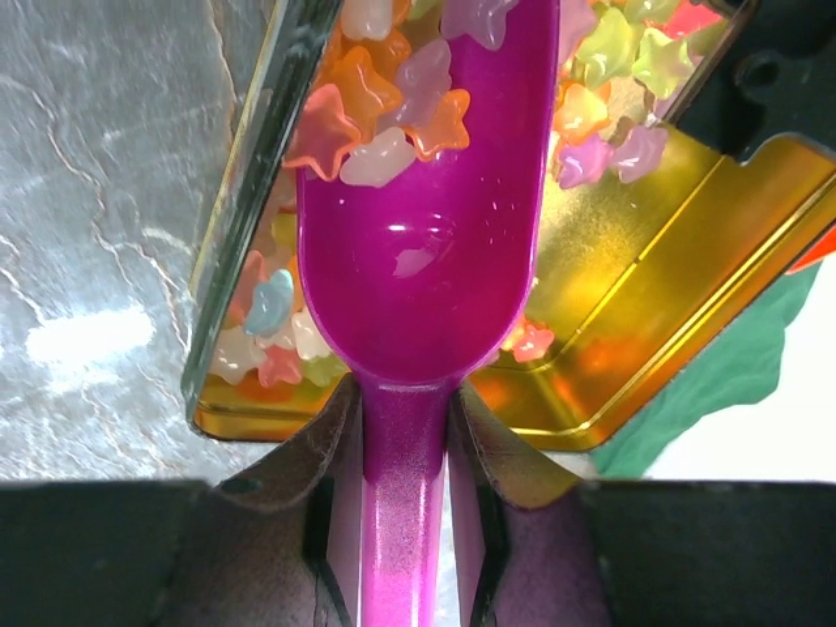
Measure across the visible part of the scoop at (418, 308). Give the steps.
Real span ≈ 4.9 cm
Endpoints: (306, 294), (513, 320)
Apparent span = sqrt((513 - 306)^2 + (320 - 294)^2) = 209 px
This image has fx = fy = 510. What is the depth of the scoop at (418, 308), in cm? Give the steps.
Depth = focal length * real span / apparent span = 510 * 4.9 / 209 = 12.0 cm
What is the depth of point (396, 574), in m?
0.132
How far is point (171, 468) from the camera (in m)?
0.215
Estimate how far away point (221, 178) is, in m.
0.156
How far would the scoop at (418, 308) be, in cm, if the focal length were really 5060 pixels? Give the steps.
Depth = focal length * real span / apparent span = 5060 * 4.9 / 209 = 118.6 cm
